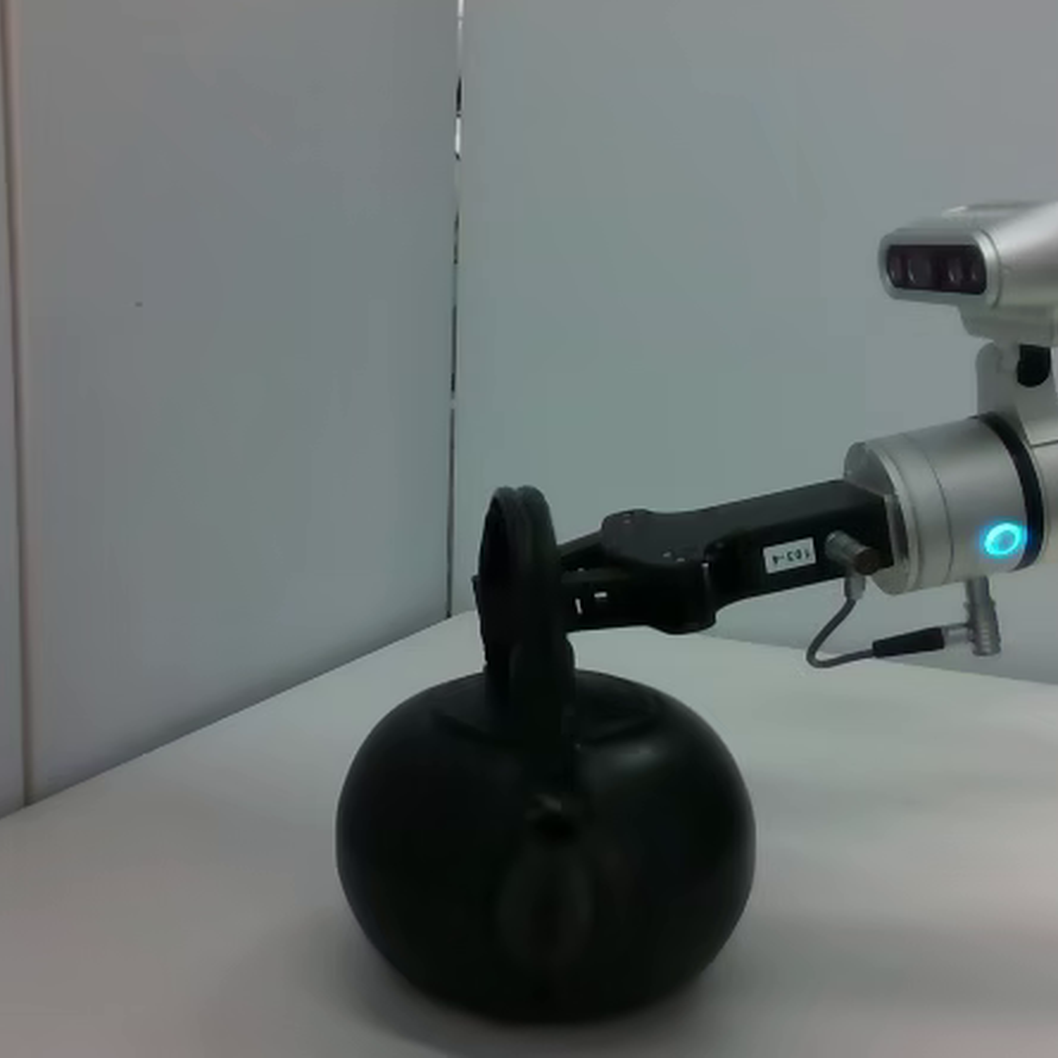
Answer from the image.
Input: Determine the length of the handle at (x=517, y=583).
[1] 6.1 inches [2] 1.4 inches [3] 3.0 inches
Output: [3] 3.0 inches
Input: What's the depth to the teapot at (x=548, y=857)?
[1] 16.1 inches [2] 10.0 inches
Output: [1] 16.1 inches
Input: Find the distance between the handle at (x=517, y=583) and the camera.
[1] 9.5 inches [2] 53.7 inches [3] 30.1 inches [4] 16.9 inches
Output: [4] 16.9 inches
